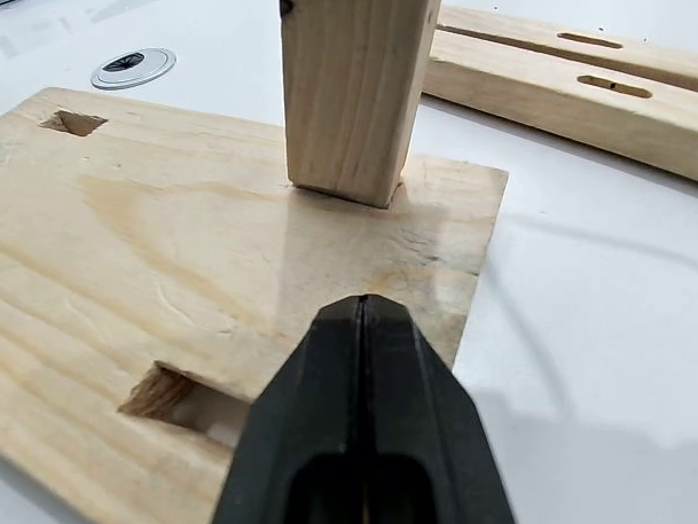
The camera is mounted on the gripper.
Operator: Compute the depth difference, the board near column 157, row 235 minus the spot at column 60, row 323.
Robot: 0.8 inches
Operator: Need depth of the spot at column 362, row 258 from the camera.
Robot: 4.3 inches
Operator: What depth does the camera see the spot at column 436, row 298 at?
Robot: 3.9 inches
